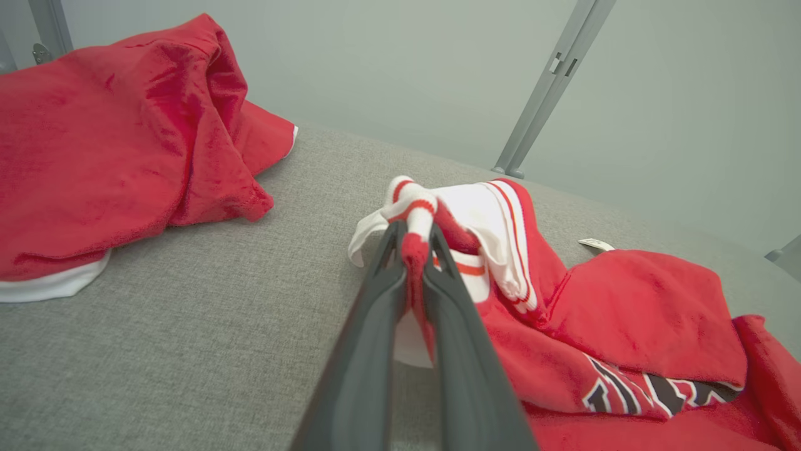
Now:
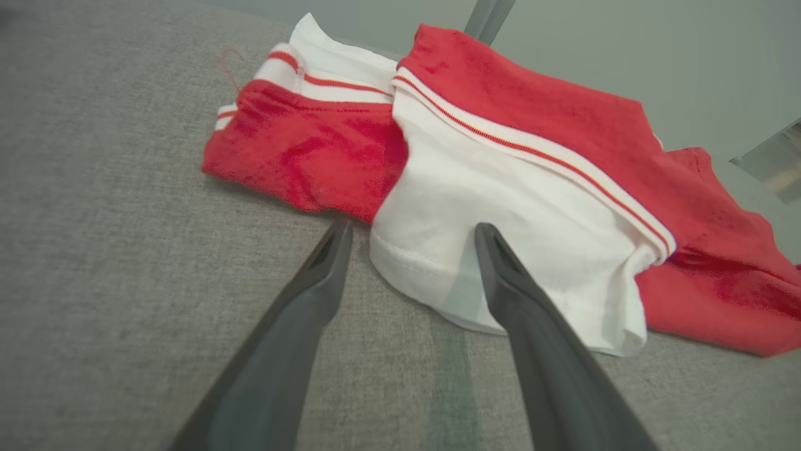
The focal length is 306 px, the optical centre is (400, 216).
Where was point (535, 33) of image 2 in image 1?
[564, 149]
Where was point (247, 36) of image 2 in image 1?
[394, 155]
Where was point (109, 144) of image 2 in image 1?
[356, 198]
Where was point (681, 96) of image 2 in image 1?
[704, 197]
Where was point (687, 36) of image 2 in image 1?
[695, 149]
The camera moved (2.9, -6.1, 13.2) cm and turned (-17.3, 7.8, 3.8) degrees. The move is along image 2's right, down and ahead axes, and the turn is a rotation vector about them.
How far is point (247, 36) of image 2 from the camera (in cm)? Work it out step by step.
In image 1: (394, 155)
Lens distortion: small
With the camera's turn undone = (394, 155) rotated by (17.3, -7.8, -3.8) degrees = (340, 50)
Parallax in x = 340 - 247 = 93 px
Pixels from centre = 340 - 400 = -60 px
Depth = (focal length · move right - pixels from centre · move ahead) / parallax = (306 · 2.9 - (-60) · 13.2) / 93 = (887.4 - (-792)) / 93 = 1679.4 / 93 = 18.1 cm
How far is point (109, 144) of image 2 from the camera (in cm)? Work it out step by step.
In image 1: (356, 198)
Lens distortion: too large to triangulate
Depth ≈ 10.4 cm
